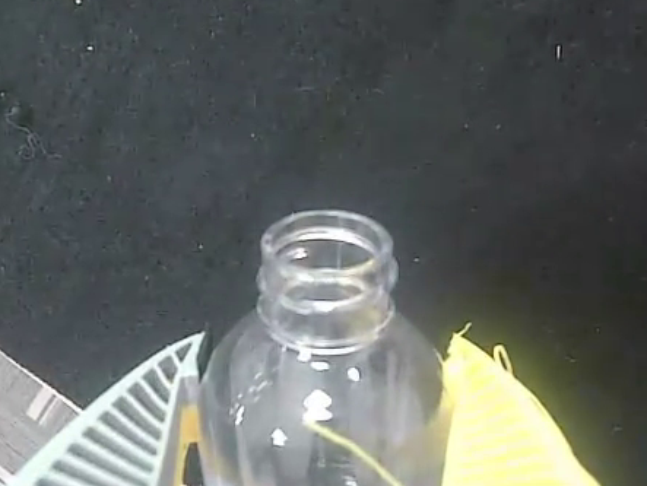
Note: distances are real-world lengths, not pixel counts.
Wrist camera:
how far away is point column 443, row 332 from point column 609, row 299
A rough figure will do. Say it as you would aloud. fifty-one millimetres
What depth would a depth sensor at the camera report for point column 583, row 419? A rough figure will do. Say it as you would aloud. two hundred five millimetres
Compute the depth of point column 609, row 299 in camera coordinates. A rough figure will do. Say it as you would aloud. one hundred ninety-nine millimetres
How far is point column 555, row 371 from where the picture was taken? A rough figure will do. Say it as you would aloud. two hundred six millimetres
